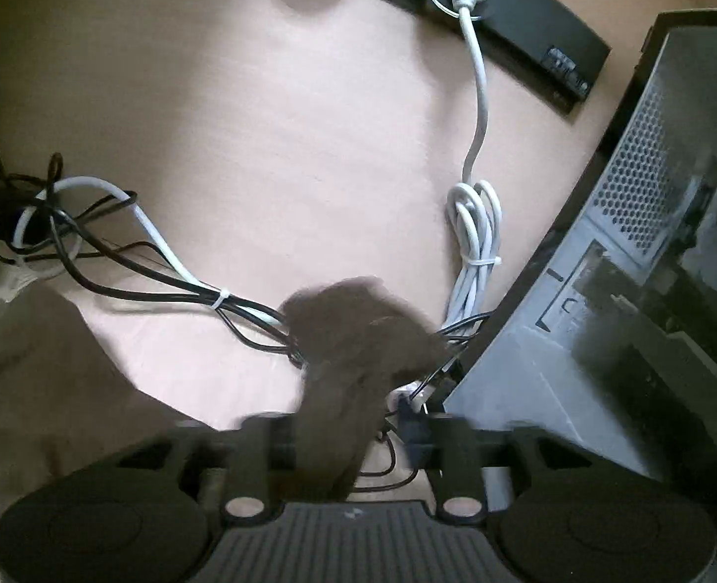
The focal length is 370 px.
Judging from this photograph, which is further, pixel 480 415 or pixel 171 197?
pixel 171 197

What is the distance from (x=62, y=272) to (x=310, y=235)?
0.212m

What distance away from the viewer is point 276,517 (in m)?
0.053

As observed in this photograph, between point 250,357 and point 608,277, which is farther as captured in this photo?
point 250,357

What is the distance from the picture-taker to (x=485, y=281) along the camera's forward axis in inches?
11.14

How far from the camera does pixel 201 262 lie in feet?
0.953

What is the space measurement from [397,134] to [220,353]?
8.31 inches

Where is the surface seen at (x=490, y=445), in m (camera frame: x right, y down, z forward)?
(0.032, 0.037, 0.079)

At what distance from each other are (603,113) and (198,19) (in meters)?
0.340

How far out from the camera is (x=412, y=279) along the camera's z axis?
31.4cm

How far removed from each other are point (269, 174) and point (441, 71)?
155mm

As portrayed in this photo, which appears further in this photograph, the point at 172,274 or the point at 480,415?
the point at 172,274

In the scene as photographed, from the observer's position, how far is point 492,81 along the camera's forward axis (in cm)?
24.1

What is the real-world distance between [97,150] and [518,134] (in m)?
0.347

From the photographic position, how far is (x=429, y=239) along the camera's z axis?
0.982 ft

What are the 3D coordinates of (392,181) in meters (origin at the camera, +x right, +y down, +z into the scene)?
(0.026, -0.085, 0.278)

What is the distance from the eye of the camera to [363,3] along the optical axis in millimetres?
213

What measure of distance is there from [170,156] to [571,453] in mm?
305

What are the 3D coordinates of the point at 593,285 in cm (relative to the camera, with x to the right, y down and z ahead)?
(16.4, -0.6, 22.1)

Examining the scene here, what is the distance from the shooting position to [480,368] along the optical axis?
25.0 centimetres

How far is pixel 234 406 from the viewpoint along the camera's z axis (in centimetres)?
22.4
